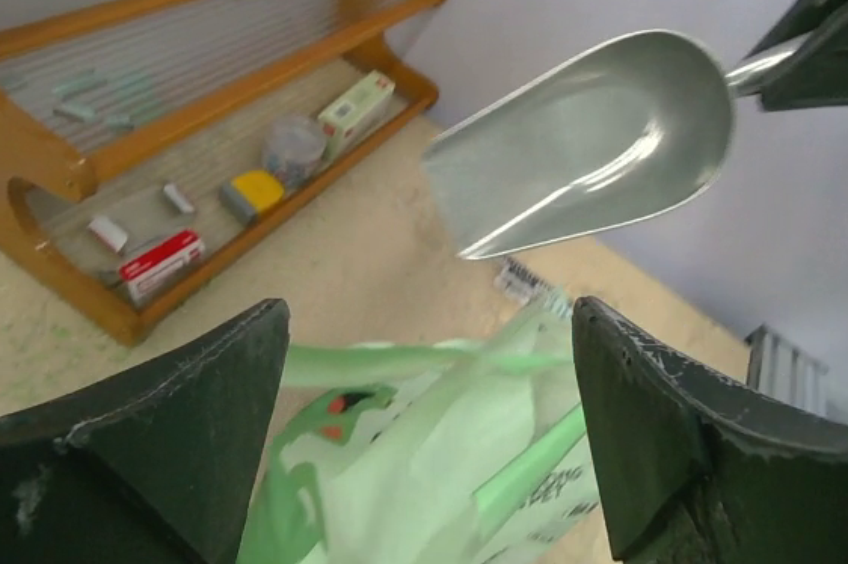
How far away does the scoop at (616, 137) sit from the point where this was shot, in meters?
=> About 0.276 meters.
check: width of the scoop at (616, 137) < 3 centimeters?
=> no
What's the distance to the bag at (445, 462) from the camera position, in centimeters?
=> 25.4 centimeters from the camera.
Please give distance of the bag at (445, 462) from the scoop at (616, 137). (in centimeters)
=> Straight line: 16.6 centimeters.
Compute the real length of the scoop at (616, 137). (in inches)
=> around 6.1 inches
